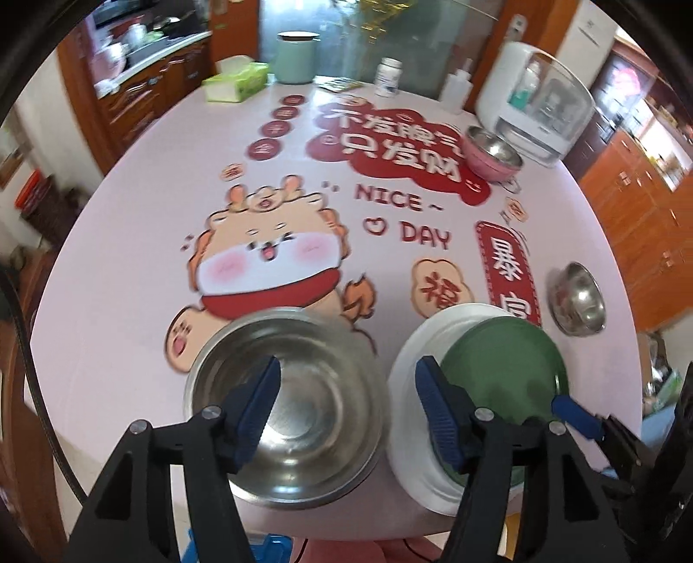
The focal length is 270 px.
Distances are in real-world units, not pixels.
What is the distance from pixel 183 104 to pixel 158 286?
0.505 m

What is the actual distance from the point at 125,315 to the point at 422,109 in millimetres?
696

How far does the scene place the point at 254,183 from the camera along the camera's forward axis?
322mm

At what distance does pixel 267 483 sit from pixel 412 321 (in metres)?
0.205

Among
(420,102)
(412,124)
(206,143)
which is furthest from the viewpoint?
(420,102)

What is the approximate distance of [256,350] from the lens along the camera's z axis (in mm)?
201

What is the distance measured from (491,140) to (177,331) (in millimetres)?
581

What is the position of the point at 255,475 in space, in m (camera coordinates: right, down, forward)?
(-0.070, 0.141, 0.164)

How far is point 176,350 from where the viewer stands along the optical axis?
0.219 meters

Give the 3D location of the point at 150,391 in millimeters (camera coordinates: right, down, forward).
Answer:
(-189, 95, 196)

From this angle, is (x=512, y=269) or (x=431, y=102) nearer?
(x=512, y=269)

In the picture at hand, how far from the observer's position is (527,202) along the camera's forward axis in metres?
0.411

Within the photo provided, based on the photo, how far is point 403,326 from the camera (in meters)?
0.265

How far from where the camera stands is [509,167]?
0.344 m

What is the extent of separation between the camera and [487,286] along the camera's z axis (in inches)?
11.95

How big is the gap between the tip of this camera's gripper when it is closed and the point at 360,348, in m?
0.068

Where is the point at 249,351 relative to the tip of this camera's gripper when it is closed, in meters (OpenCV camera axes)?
(-0.076, 0.011, 0.068)

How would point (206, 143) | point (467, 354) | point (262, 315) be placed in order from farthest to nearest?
point (206, 143) → point (467, 354) → point (262, 315)

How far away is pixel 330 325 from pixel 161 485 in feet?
0.521

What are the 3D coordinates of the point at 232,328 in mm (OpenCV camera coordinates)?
(-85, 26, 188)

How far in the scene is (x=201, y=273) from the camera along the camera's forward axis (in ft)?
0.842

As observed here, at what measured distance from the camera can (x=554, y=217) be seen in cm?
41.4

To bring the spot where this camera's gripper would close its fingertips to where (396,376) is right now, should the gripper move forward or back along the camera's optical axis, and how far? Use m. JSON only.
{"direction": "forward", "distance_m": 0.093}

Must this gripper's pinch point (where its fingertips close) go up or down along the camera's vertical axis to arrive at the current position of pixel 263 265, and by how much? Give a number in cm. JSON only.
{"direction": "up", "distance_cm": 6.5}

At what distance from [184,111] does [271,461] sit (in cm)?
65.4

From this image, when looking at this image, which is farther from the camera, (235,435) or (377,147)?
(377,147)

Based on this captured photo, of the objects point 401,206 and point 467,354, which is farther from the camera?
point 401,206
